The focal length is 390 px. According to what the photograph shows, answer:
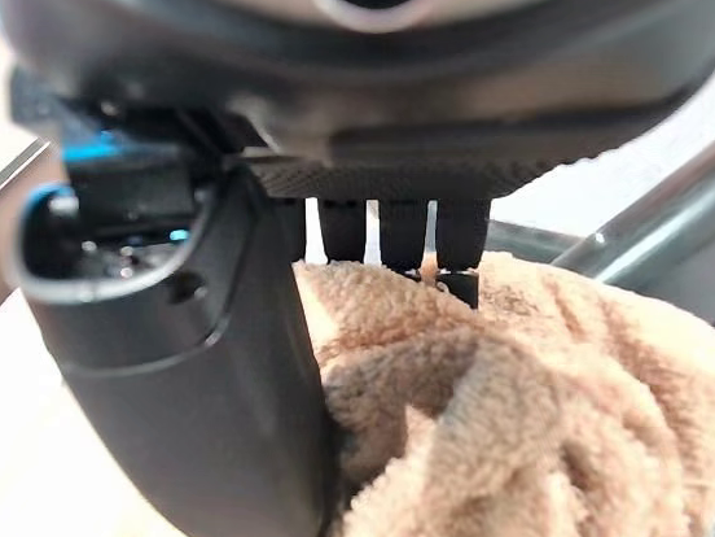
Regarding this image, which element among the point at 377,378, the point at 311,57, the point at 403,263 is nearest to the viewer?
the point at 311,57

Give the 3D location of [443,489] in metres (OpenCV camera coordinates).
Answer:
(0.016, 0.042, 0.070)

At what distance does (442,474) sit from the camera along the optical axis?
71 millimetres

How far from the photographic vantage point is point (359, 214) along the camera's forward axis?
12.0cm

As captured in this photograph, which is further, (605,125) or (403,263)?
(403,263)

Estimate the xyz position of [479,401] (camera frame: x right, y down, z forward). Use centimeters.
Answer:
(2.4, 2.6, 7.5)

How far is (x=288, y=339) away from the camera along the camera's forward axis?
6.3 cm

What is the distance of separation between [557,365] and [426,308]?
0.100 feet

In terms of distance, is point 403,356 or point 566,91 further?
point 403,356

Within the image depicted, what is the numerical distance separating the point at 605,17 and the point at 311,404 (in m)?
0.067

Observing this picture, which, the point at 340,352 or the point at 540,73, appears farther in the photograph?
the point at 340,352

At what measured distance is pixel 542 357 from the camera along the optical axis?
0.080 metres

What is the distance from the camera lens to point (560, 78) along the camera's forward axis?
0.045 m

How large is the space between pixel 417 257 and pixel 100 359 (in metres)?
0.092

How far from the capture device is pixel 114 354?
0.163 feet

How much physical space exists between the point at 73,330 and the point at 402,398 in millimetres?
56

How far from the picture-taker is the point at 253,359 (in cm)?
5.6

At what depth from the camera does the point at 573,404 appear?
7.5 centimetres

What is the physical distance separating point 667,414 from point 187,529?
103 mm

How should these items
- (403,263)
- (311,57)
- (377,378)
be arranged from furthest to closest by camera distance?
(403,263) → (377,378) → (311,57)

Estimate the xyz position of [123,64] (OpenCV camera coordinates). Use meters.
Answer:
(-0.026, -0.023, 0.046)

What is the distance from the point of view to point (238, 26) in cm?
4.2

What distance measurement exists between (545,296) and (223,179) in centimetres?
8.6
